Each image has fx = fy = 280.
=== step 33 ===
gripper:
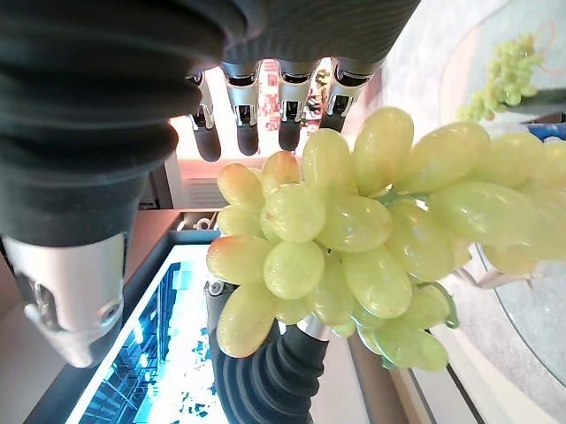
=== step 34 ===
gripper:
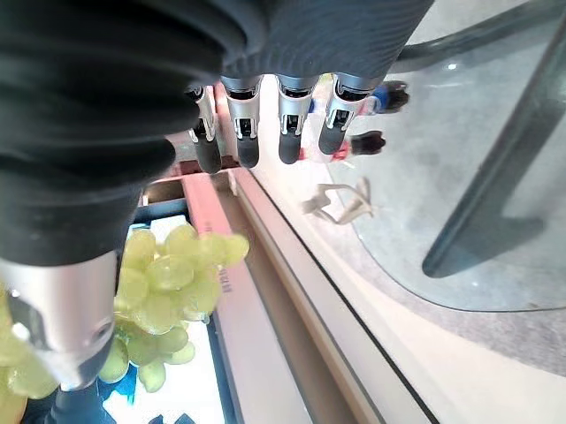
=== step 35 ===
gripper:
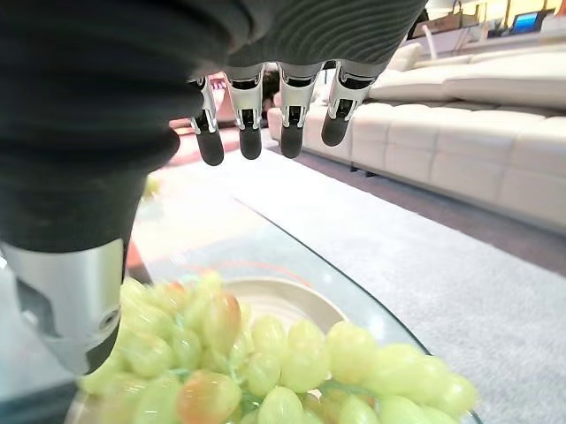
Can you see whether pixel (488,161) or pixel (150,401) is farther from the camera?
pixel (488,161)
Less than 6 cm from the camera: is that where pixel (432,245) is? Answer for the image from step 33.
no
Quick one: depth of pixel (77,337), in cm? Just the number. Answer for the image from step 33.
10.7
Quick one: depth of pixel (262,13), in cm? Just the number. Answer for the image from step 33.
6.5
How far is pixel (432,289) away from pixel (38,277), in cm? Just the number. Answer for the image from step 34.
74.1
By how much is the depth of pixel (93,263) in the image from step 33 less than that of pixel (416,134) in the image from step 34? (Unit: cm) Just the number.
50.6
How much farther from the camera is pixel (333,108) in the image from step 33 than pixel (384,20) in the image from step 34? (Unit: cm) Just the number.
8.0
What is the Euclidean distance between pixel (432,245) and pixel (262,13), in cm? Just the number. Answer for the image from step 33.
8.8
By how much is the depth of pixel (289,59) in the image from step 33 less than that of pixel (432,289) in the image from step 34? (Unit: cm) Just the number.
55.7
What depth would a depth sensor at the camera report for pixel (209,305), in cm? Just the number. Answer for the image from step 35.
15.6
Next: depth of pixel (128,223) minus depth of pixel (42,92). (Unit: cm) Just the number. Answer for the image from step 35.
2.7
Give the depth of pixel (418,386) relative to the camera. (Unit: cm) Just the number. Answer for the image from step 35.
12.6
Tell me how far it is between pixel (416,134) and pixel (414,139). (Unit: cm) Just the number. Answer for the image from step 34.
1.3
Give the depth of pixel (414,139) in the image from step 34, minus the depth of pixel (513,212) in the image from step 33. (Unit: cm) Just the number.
50.1
